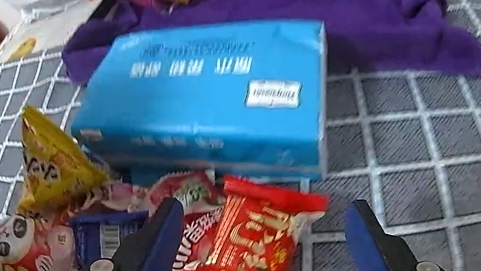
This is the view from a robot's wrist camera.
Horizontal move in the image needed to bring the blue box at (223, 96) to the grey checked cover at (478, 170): right.
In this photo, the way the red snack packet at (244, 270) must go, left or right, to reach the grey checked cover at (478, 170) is right.
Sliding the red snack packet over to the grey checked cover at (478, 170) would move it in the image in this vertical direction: up.
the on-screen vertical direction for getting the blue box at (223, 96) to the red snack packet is down
